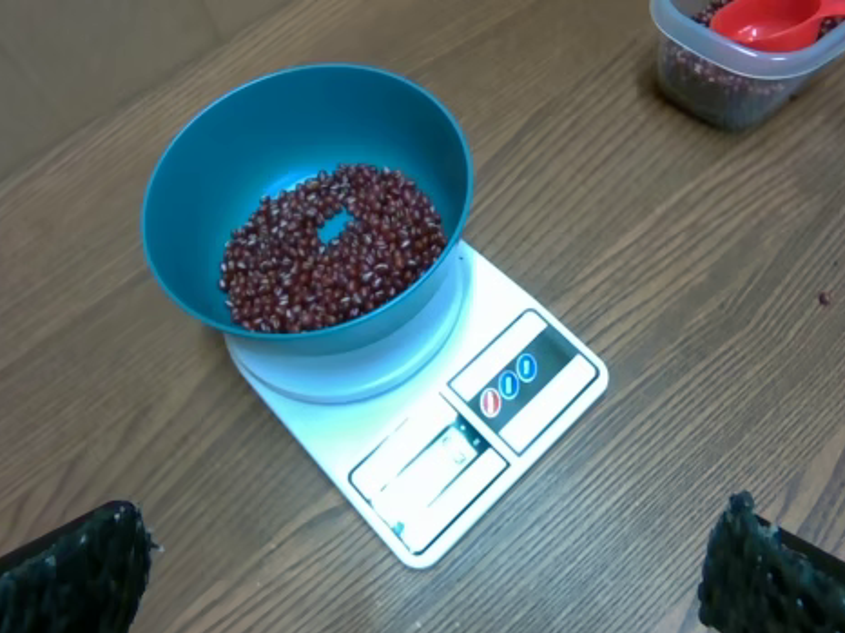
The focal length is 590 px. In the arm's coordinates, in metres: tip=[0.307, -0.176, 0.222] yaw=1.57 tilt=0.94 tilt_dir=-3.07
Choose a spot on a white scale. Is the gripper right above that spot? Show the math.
White scale: pixel (477, 427)
Spot straight below the gripper: (475, 604)
Gap right in the picture ~ 0.003 m
Gap up in the picture ~ 0.087 m
Picture right, in the arm's axes = (cos(yaw), sin(yaw)) = (cos(1.57), sin(1.57)) = (0.001, 1.000)
Picture up, in the arm's axes = (-sin(yaw), cos(yaw)) = (-1.000, 0.001)
Move = gap right * picture right + gap up * picture up = 0.003 * (0.001, 1.000) + 0.087 * (-1.000, 0.001) = (-0.087, 0.003) m
Target = tip + move = (0.307, -0.176) + (-0.087, 0.003) = (0.220, -0.173) m
Length of the move = sqrt((-0.087)**2 + 0.003**2) = 0.087 m
Lined up (within 0.02 m)? 0.087 >= 0.02, so no
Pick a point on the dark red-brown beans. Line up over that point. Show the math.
Dark red-brown beans: pixel (336, 245)
Spot straight below the gripper: (475, 604)
Gap right in the picture ~ -0.075 m
Gap up in the picture ~ 0.187 m
Picture right, in the arm's axes = (cos(yaw), sin(yaw)) = (cos(1.57), sin(1.57)) = (0.001, 1.000)
Picture up, in the arm's axes = (-sin(yaw), cos(yaw)) = (-1.000, 0.001)
Move = gap right * picture right + gap up * picture up = -0.075 * (0.001, 1.000) + 0.187 * (-1.000, 0.001) = (-0.187, -0.075) m
Target = tip + move = (0.307, -0.176) + (-0.187, -0.075) = (0.120, -0.251) m
Length of the move = sqrt((-0.187)**2 + (-0.075)**2) = 0.201 m
Lined up before the move (within 0.02 m)? 0.201 >= 0.02, so no
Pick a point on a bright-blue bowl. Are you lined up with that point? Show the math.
Bright-blue bowl: pixel (198, 200)
Spot straight below the gripper: (475, 604)
Gap right in the picture ~ -0.149 m
Gap up in the picture ~ 0.201 m
Picture right, in the arm's axes = (cos(yaw), sin(yaw)) = (cos(1.57), sin(1.57)) = (0.001, 1.000)
Picture up, in the arm's axes = (-sin(yaw), cos(yaw)) = (-1.000, 0.001)
Move = gap right * picture right + gap up * picture up = -0.149 * (0.001, 1.000) + 0.201 * (-1.000, 0.001) = (-0.201, -0.149) m
Target = tip + move = (0.307, -0.176) + (-0.201, -0.149) = (0.106, -0.325) m
Length of the move = sqrt((-0.201)**2 + (-0.149)**2) = 0.250 m
Lined up (within 0.02 m)? 0.250 >= 0.02, so no
